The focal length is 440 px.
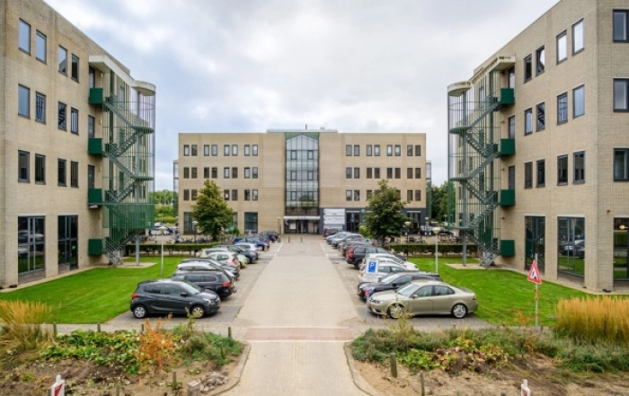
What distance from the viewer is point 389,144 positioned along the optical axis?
66438 millimetres

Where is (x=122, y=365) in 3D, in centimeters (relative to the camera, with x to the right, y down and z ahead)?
(-495, 433, 1125)

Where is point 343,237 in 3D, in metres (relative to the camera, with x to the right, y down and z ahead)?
(3.38, 4.58, 50.50)

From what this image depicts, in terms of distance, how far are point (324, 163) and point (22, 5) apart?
46959 millimetres

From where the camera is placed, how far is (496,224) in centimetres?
3372

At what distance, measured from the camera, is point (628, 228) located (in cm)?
2223

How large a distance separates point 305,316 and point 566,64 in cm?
2072

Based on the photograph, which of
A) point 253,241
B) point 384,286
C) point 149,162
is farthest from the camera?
point 253,241

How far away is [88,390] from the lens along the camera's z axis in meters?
10.1

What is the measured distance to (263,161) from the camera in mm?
67188

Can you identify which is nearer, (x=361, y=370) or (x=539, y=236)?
(x=361, y=370)

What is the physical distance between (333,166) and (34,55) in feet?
151

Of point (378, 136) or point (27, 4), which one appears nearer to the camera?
point (27, 4)

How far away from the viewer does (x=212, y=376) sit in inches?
425

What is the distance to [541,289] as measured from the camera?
23.3 metres

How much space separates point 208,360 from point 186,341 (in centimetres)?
106

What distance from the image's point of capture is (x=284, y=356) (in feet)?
42.1

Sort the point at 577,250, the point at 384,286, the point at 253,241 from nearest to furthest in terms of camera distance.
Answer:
the point at 384,286, the point at 577,250, the point at 253,241

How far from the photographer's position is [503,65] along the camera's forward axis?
3173 cm

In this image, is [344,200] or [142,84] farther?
[344,200]

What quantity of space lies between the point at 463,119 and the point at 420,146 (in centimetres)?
3317

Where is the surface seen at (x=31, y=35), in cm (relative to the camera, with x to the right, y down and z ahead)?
(-1607, -925, 2481)

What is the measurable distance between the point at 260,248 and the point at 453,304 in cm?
2869
